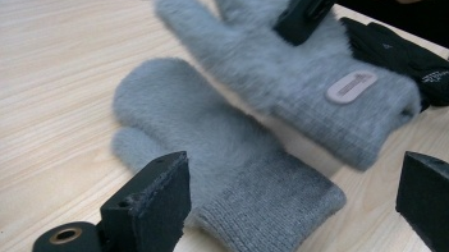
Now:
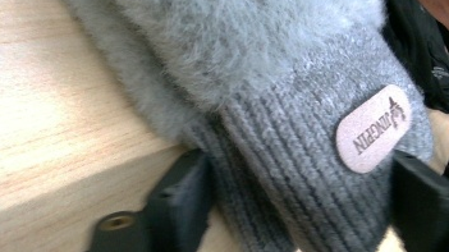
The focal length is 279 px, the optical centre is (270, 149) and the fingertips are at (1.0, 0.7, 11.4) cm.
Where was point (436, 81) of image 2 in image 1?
[436, 84]
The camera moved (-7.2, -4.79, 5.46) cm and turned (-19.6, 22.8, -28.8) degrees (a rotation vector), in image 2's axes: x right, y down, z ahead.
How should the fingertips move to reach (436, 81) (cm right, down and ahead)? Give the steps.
Match in image 1: (436, 84)
Lens distortion: small
Without the rotation = (436, 84) rotated by (19.6, -22.8, 28.8) degrees = (352, 55)
Shift in x = 352 - 436 = -84 px
Pixels from centre = 352 - 270 = 82 px
Depth = (focal length · move right - pixels from centre · move ahead) / shift = (279 · (-7.2) - 82 · 5.46) / (-84) = (-2008.8 - 447.72) / (-84) = -2456.52 / (-84) = 29.2 cm
Right of the camera ≈ 17.6 cm
Down from the camera ≈ -7.3 cm
Offset = (right, down, depth) - fingertips = (17.6, -7.3, 29.2) - (1.0, 0.7, 11.4) = (16.6, -8.0, 17.8) cm
If I closed now, would that point be between the fingertips? no
